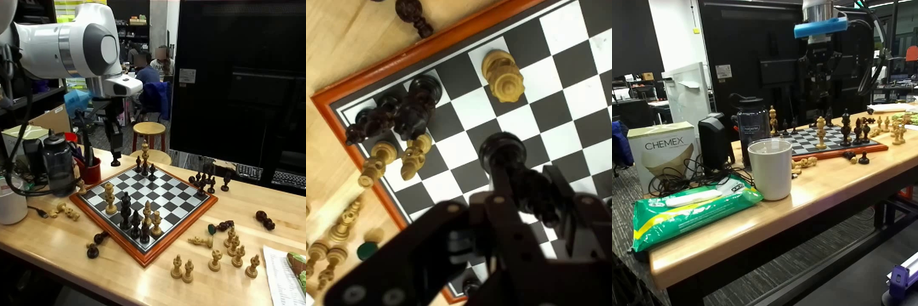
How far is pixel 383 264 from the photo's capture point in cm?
9.0

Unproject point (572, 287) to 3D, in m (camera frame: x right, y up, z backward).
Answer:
(0.030, -0.036, -0.082)

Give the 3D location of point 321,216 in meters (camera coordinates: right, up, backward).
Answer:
(-0.196, -0.091, -0.455)

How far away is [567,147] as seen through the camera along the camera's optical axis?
0.367 metres

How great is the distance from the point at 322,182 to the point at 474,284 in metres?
0.262

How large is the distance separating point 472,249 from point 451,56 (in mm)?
254

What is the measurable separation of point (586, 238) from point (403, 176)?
22.1 cm

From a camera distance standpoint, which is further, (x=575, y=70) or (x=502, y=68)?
(x=575, y=70)

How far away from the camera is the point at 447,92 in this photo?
1.145 ft

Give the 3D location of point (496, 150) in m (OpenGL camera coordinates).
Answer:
(0.022, 0.001, -0.181)

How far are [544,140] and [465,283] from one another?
252mm

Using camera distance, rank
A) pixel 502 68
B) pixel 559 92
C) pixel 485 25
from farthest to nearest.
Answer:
1. pixel 559 92
2. pixel 485 25
3. pixel 502 68

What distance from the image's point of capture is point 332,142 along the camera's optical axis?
405 millimetres

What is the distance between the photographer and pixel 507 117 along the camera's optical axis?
357 mm

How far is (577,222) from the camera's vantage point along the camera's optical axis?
0.387 ft

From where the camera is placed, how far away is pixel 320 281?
43.9 centimetres

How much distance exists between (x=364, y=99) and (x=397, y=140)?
0.059m

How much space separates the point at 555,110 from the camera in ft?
1.147

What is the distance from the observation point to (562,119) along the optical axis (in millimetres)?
353

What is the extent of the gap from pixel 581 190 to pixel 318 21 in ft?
1.199

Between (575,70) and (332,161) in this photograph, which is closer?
(575,70)

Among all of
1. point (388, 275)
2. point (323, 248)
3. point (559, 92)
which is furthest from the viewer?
point (323, 248)

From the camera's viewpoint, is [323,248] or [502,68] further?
[323,248]
